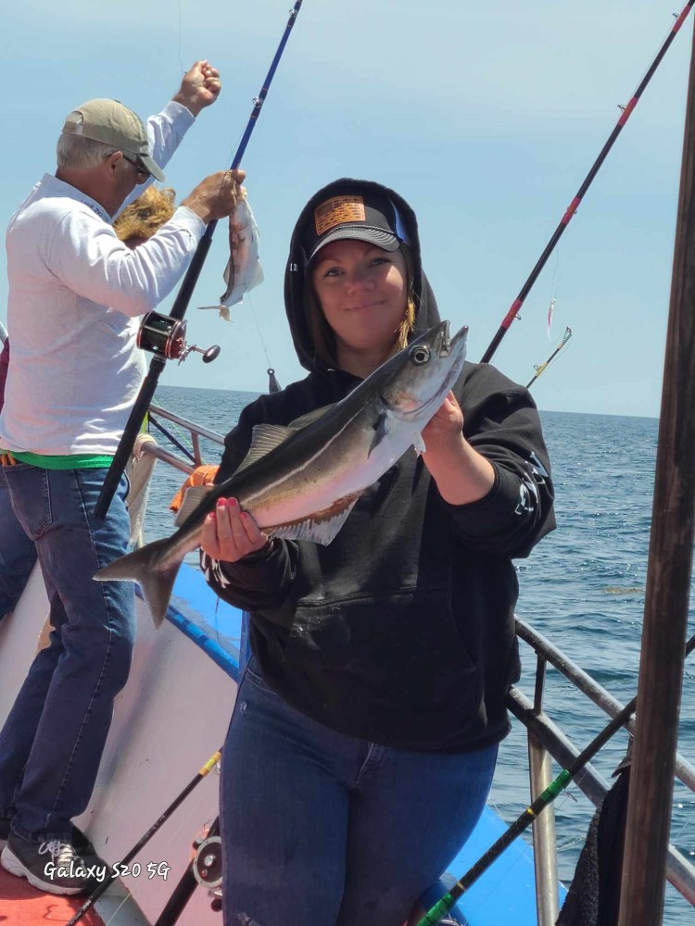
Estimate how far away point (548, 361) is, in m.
4.758
